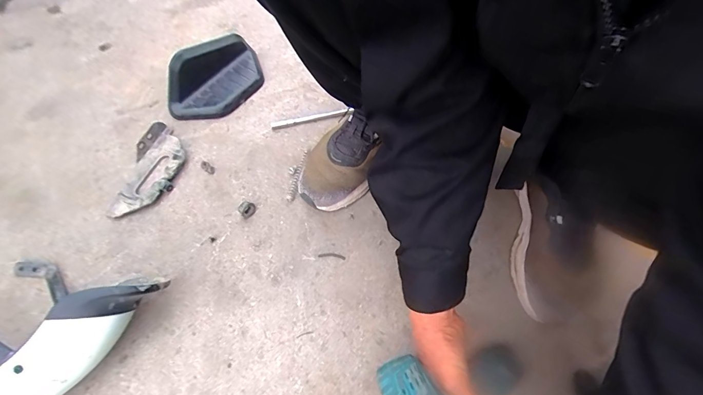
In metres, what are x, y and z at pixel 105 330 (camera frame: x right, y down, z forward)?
(-0.281, 0.152, 0.411)

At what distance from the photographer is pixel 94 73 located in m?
0.70

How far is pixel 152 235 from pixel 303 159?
26.0 centimetres

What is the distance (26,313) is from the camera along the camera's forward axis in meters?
0.50

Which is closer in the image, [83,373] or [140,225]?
[83,373]

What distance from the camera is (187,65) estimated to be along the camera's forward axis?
609 mm

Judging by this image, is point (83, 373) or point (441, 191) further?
point (83, 373)

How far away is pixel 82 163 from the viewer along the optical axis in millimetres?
604

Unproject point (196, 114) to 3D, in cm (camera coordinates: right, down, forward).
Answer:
(-27.1, -14.6, 63.0)

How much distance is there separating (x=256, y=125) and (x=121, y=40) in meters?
0.38

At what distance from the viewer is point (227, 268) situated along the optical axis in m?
0.53

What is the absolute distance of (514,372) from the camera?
1.371ft

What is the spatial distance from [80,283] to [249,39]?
0.52 metres

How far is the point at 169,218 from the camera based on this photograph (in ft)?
1.84

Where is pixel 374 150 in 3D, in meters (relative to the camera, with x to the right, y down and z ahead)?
(0.035, -0.071, 0.546)

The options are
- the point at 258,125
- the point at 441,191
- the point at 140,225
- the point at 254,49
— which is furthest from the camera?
the point at 254,49

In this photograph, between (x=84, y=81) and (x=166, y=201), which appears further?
(x=84, y=81)

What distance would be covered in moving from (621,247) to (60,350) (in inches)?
28.17

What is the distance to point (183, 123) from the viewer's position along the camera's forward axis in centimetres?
63.9

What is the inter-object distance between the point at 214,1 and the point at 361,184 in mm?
565

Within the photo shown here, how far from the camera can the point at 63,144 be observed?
631 mm

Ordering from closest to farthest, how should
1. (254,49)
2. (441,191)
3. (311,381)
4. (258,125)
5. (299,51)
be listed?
1. (441,191)
2. (299,51)
3. (311,381)
4. (258,125)
5. (254,49)

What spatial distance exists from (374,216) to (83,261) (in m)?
0.44
